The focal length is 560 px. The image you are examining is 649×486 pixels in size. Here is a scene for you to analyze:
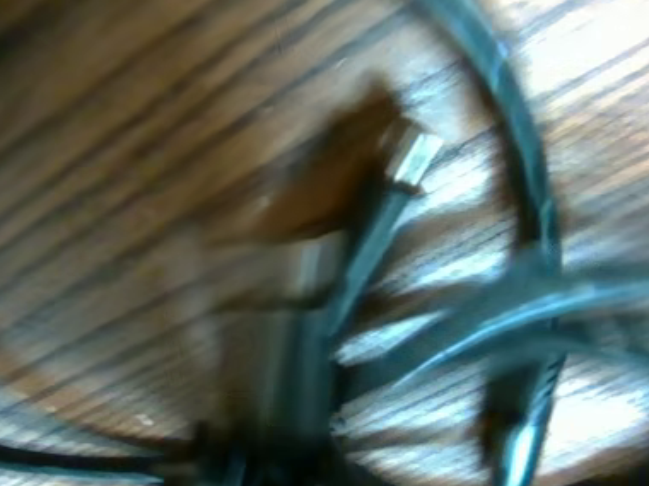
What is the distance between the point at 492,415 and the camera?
106 millimetres

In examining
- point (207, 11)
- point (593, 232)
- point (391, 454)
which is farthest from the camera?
point (391, 454)

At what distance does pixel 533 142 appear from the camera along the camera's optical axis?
0.078 metres

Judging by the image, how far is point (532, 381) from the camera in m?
0.102

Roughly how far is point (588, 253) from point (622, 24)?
34mm

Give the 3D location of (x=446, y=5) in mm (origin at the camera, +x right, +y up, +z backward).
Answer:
(14, 28, -67)

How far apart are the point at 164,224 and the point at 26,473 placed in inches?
2.53

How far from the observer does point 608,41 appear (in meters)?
0.072

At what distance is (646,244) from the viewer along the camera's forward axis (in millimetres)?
90

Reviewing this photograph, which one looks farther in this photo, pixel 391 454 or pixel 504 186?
pixel 391 454

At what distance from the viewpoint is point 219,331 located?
89 mm

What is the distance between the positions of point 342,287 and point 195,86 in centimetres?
3.6

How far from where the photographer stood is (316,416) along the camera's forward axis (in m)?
0.092

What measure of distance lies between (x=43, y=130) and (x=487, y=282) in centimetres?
6.8

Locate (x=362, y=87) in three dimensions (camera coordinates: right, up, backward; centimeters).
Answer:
(0.5, 2.0, -7.1)

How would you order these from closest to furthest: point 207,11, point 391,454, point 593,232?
point 207,11 → point 593,232 → point 391,454

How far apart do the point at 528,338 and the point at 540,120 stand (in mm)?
38

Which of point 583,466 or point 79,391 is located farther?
point 583,466

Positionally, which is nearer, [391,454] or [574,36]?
[574,36]

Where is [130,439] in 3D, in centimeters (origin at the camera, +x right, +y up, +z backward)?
(-3.6, -3.7, -10.0)

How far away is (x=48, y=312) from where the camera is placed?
83 mm

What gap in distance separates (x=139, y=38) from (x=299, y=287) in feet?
0.136

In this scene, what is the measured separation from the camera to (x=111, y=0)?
62 mm
